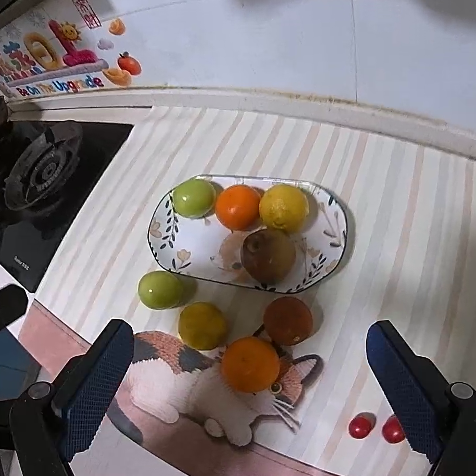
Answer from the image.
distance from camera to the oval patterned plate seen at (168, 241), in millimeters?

About 461 millimeters

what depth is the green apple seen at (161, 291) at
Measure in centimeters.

About 39.2 centimeters

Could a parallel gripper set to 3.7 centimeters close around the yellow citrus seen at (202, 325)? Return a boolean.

False

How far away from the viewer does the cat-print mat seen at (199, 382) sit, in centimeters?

About 37.1 centimeters

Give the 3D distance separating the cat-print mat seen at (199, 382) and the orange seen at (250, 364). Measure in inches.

About 3.7 inches

